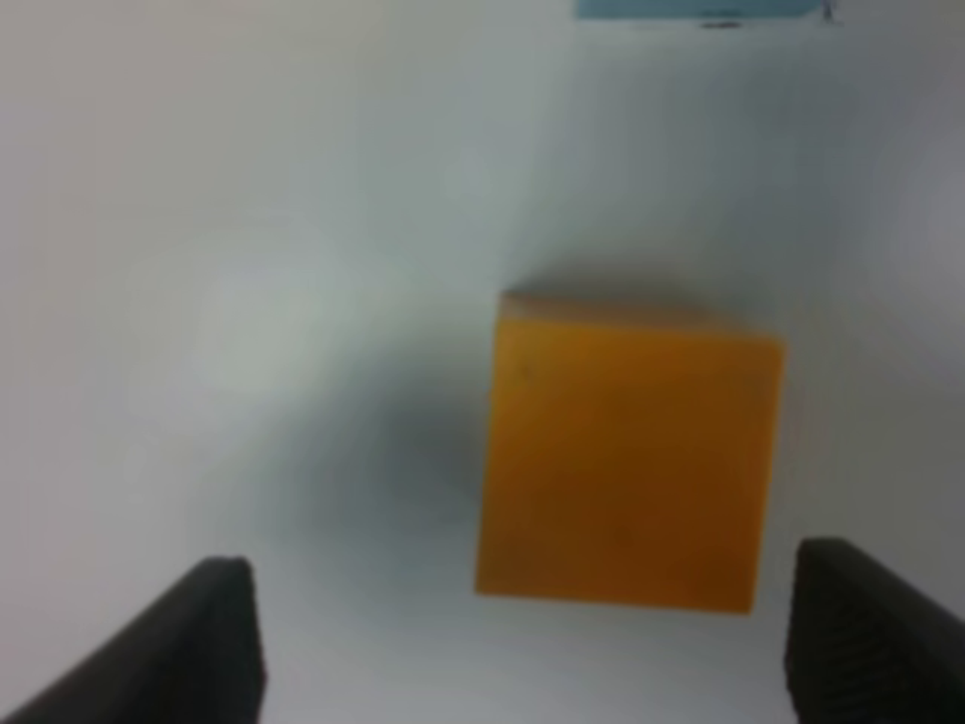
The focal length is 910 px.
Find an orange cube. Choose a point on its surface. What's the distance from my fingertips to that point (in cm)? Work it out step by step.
Where the fingertips would meet: pixel (514, 600), depth ≈ 12.0 cm
Orange cube: pixel (626, 460), depth ≈ 12.8 cm
Forward = object depth - fingertip depth = 12.8 - 12.0 = 0.8 cm
Right of the fingertips ≈ 1.6 cm
Down from the fingertips ≈ -1.8 cm
Total distance = √(forward² + right² + down²) = √(0.8² + 1.6² + (-1.8)²) = 2.5 cm
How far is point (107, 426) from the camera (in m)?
0.169
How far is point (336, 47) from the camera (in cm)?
15.9
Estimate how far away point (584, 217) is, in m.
0.162
